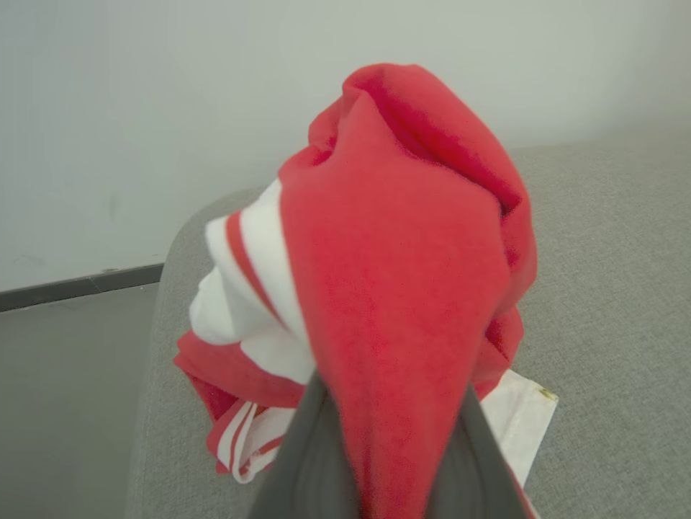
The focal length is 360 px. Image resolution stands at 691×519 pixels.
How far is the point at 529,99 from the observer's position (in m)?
0.657

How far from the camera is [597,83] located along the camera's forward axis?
66.5 cm

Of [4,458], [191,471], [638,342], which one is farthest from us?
[4,458]

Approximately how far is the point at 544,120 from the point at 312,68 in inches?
19.00

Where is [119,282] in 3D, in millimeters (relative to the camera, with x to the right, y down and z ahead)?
(-454, 46, 744)

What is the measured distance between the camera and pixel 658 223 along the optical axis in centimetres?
29.7

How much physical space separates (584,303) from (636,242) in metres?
0.094

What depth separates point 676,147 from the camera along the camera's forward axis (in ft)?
1.258

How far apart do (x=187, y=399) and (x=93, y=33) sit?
48.1 cm

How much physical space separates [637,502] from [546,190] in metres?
0.259

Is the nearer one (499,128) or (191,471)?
(191,471)

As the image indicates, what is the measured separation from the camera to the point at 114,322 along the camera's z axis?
698 mm

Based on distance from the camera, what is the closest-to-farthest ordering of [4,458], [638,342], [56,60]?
[638,342] → [56,60] → [4,458]

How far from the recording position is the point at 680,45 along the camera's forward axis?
635 millimetres

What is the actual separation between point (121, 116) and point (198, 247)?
350 mm

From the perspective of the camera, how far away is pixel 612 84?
2.207 ft

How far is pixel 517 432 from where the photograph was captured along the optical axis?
0.193m

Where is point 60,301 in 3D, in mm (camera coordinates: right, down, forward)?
(-565, 84, 732)

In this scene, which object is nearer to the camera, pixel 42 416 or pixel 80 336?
pixel 42 416

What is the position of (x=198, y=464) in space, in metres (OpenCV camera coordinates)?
(-0.081, 0.113, 0.200)

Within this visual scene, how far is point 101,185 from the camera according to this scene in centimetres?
59.9

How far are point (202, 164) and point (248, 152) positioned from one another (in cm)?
7.9

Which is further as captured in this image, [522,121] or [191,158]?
[522,121]
